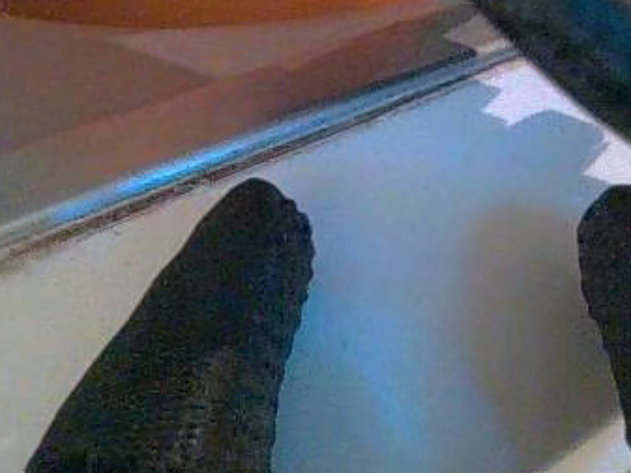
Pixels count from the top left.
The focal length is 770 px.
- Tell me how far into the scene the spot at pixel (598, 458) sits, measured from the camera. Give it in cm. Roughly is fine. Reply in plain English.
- Looking through the camera, the spot at pixel (598, 458) is about 10 cm away.
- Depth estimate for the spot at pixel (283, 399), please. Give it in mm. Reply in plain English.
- The spot at pixel (283, 399) appears at a camera distance of 101 mm.
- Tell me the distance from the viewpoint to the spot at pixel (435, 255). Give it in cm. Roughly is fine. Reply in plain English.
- The z-distance from the camera to the spot at pixel (435, 255) is 12 cm.
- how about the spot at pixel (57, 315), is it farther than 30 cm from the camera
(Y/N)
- N.
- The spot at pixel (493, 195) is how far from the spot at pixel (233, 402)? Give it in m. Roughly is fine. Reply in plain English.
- Going straight from the spot at pixel (233, 402) to the spot at pixel (493, 195) covers 0.07 m.
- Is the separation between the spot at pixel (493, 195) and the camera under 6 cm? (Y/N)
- N.
